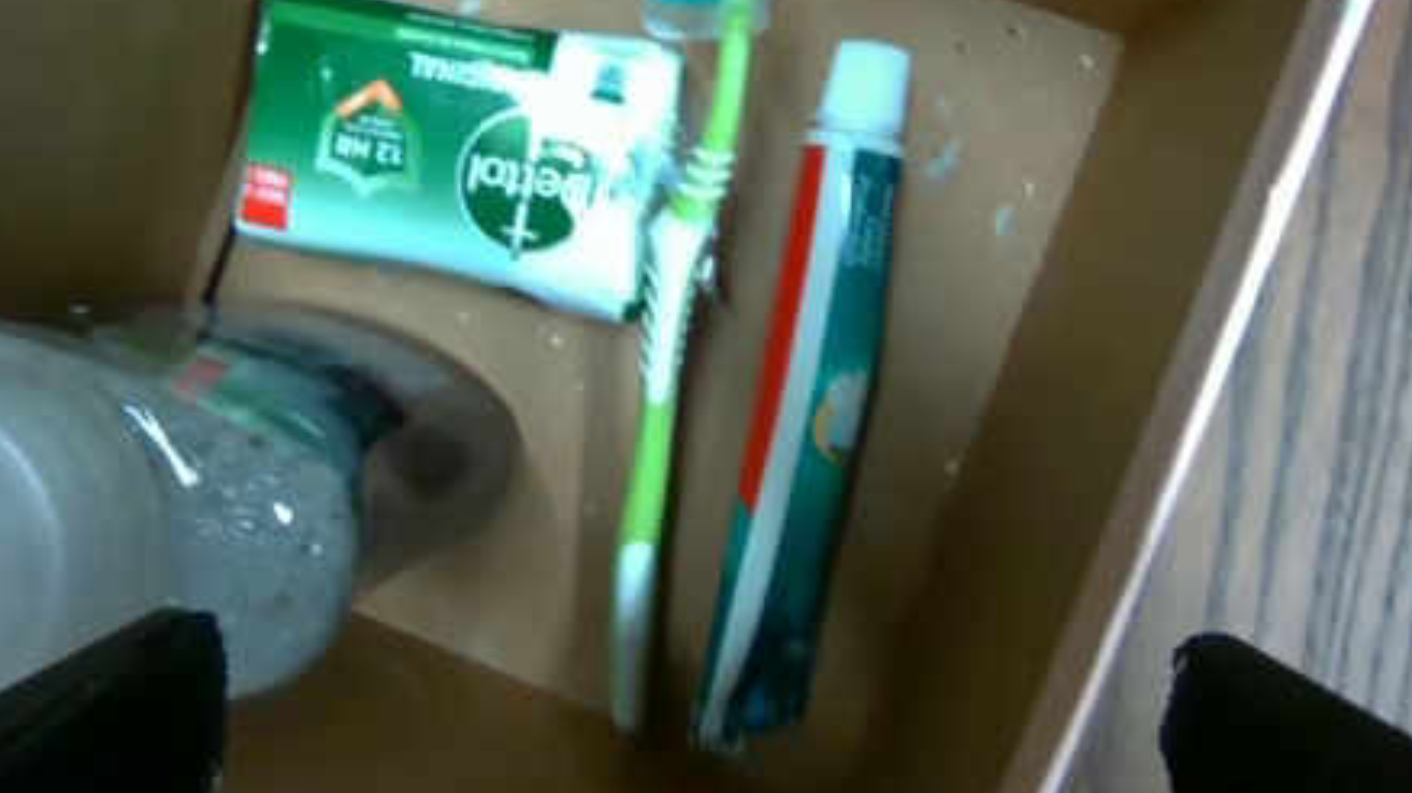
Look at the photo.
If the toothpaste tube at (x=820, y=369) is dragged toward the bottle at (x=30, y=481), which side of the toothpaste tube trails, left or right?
Right.
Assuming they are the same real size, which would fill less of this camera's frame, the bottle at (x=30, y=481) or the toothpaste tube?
The toothpaste tube.
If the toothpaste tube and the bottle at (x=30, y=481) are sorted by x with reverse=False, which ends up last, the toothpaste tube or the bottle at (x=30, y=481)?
The toothpaste tube.
